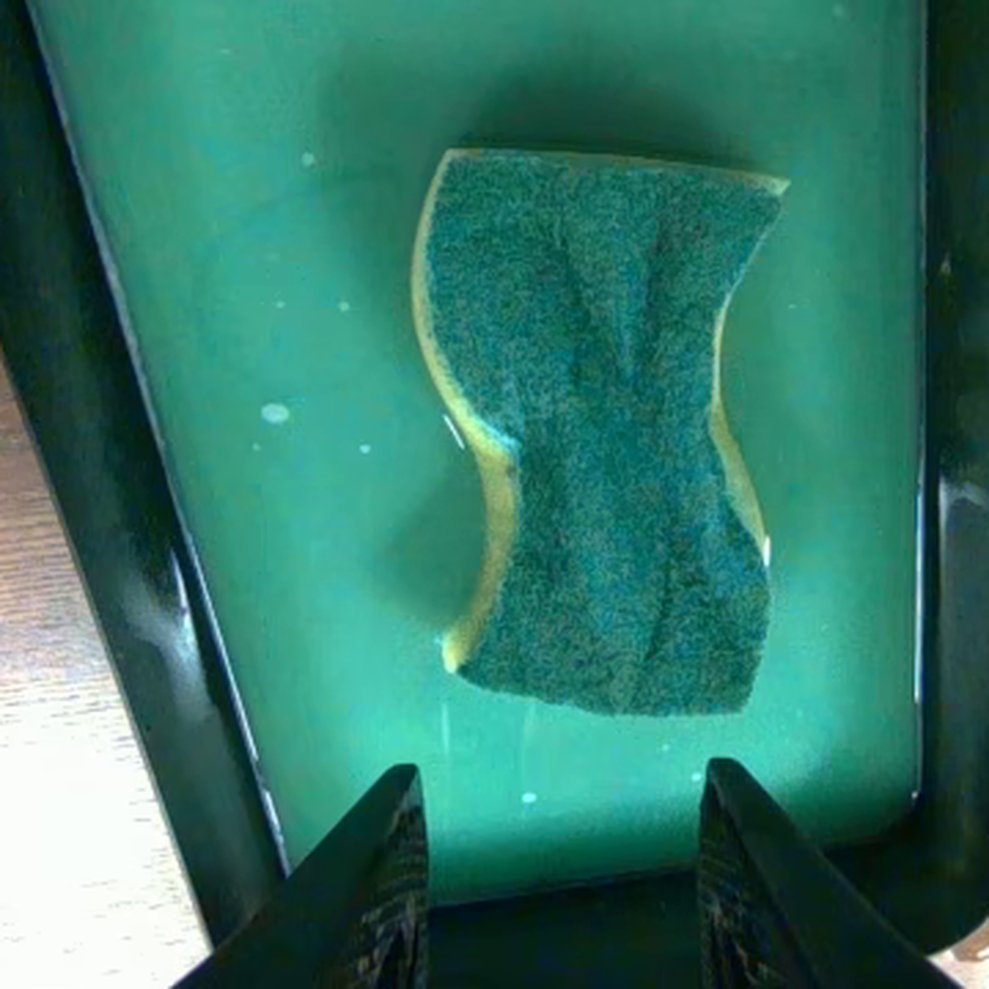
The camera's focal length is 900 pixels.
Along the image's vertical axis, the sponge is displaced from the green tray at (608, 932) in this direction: up.
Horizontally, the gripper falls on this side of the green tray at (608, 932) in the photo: left
